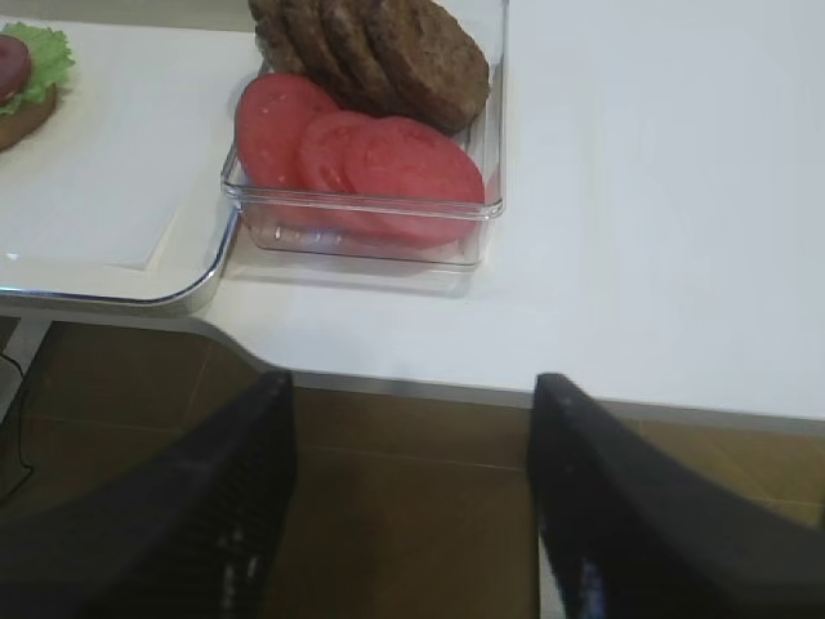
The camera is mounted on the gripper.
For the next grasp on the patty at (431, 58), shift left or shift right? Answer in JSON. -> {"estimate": "right"}
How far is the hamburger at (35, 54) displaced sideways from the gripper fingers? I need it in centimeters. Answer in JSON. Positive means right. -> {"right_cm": -22.9}
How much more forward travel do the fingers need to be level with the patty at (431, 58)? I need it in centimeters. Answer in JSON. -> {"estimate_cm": 28.4}
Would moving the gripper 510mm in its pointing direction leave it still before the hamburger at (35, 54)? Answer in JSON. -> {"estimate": false}
